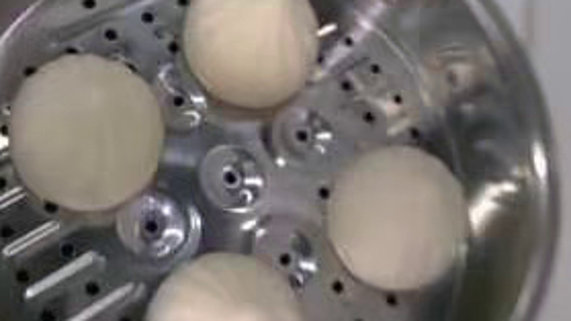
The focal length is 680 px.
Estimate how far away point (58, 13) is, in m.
0.363
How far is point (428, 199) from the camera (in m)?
0.337
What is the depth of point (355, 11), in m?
0.405
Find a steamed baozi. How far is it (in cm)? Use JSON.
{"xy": [248, 33], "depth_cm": 34.4}
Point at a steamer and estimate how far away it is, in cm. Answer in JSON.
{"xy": [234, 131], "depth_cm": 37.0}
